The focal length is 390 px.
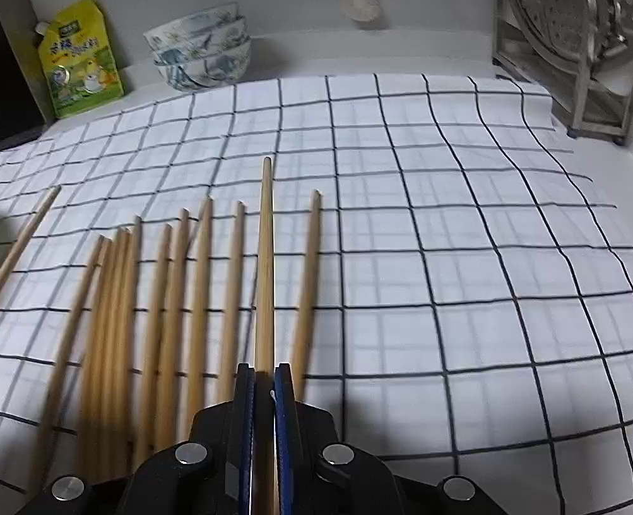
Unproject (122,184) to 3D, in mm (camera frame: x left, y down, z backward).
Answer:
(163, -65, -299)

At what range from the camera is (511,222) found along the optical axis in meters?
0.23

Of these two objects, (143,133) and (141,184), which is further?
(143,133)

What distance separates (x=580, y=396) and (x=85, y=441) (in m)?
0.24

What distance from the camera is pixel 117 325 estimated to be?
0.19 metres

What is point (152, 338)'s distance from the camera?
0.18m

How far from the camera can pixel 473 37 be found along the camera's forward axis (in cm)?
44.7

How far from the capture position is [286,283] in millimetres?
208

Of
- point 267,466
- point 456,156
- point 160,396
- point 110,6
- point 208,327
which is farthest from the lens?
point 110,6

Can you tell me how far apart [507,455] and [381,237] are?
139 mm

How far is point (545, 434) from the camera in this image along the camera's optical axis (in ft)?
0.45

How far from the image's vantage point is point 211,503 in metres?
0.06

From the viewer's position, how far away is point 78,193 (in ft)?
0.98

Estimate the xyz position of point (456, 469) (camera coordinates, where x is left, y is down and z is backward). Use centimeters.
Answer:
(-5.9, 8.2, -13.2)

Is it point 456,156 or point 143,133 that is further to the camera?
point 143,133

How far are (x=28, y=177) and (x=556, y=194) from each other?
1.675 feet

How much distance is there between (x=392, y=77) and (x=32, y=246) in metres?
0.35

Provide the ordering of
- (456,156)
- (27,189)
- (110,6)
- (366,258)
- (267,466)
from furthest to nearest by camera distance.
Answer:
1. (110,6)
2. (27,189)
3. (456,156)
4. (366,258)
5. (267,466)

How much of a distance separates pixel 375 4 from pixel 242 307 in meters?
0.44

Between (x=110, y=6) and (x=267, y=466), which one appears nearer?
(x=267, y=466)

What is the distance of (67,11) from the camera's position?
0.40 meters

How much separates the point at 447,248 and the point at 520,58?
0.38 m

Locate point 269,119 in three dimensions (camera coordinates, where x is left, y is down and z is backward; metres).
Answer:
(0.041, -0.130, -0.346)
